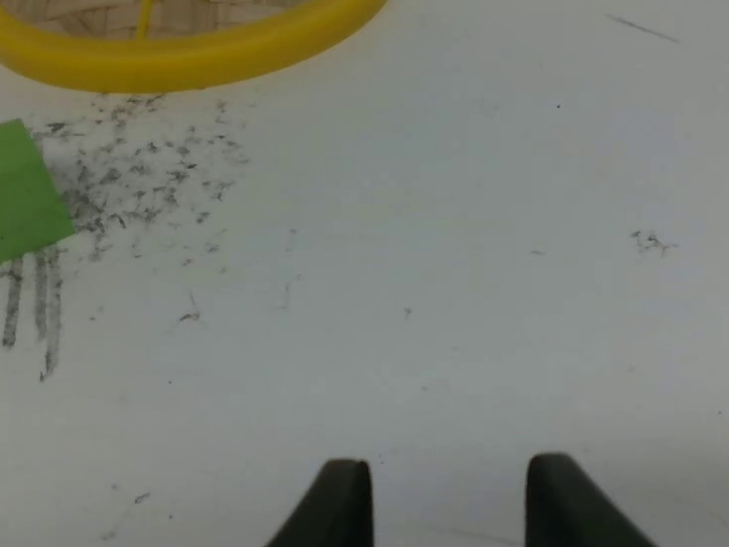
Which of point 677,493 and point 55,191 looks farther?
point 55,191

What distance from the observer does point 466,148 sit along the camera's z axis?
364 millimetres

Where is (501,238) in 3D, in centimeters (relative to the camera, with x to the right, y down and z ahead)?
(4.9, -1.3, 32.2)

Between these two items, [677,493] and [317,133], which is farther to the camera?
[317,133]

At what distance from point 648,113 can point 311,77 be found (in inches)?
5.90

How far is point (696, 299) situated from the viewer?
0.958 feet

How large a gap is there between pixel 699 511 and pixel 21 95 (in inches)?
13.41

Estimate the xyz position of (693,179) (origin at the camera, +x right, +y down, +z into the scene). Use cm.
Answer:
(12.5, -3.6, 33.7)

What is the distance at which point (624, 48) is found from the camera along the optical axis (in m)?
0.411

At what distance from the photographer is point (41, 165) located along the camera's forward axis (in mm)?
323

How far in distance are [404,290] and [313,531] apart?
0.706ft

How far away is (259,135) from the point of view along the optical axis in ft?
1.255

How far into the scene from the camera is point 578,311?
11.53 inches

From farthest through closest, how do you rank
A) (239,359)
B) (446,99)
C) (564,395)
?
(446,99) > (239,359) > (564,395)

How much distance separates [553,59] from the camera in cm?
40.8

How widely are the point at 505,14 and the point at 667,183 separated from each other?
147mm

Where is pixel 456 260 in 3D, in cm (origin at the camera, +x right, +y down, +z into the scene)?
(3.3, -0.5, 31.6)

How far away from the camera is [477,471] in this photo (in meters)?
0.251

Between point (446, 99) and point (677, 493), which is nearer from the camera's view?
point (677, 493)

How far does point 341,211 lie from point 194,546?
14.3cm

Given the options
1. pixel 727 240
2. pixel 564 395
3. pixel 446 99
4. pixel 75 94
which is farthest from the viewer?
pixel 75 94

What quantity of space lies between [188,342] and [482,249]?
0.349 ft

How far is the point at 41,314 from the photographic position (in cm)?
31.4
